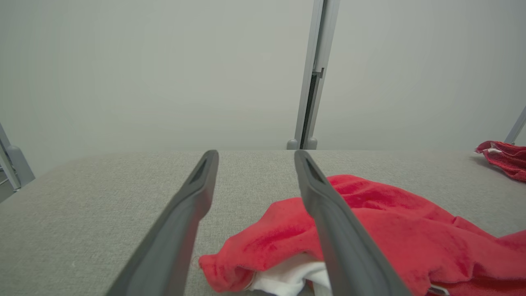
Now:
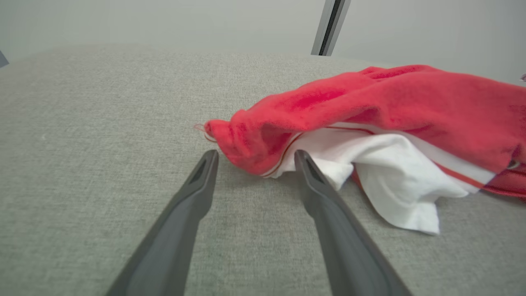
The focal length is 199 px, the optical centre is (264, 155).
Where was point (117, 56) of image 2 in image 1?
[130, 171]
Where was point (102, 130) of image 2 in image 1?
[118, 254]
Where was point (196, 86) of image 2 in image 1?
hidden
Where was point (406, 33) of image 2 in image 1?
[372, 114]
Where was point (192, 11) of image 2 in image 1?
[193, 114]
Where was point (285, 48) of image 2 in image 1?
[271, 135]
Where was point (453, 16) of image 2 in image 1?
[408, 98]
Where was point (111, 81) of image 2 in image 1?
[125, 201]
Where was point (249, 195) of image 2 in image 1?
out of view
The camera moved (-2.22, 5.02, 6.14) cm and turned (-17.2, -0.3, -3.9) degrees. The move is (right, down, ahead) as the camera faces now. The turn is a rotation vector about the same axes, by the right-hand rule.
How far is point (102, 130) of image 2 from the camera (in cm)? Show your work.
Match in image 1: (118, 254)
Lens distortion: too large to triangulate
Estimated depth ≈ 15.7 cm
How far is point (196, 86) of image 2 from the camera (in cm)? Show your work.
Match in image 1: hidden, so can't triangulate
Estimated depth ≈ 21.6 cm
